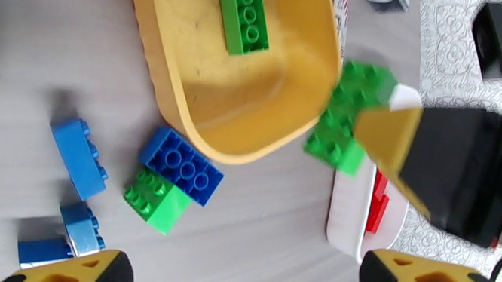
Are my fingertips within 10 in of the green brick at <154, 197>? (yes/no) yes
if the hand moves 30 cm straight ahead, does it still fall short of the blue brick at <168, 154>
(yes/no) no
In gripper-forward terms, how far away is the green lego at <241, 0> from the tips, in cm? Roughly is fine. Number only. 21
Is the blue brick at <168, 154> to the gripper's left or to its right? left
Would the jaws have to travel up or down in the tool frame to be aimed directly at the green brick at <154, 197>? down
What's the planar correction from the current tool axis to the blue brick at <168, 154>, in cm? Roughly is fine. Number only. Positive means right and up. (-5, -4)
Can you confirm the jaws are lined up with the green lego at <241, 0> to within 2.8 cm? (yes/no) no
